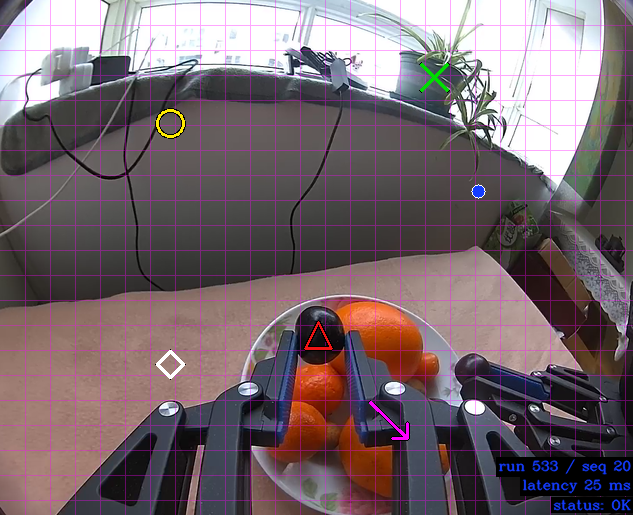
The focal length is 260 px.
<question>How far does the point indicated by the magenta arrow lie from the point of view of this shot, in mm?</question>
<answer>About 55 mm.</answer>
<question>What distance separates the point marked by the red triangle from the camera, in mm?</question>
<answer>About 113 mm.</answer>
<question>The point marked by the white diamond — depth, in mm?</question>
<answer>About 175 mm.</answer>
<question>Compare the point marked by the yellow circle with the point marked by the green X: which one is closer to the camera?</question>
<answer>The point marked by the yellow circle.</answer>
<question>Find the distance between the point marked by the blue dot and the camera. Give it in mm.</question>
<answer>About 563 mm.</answer>
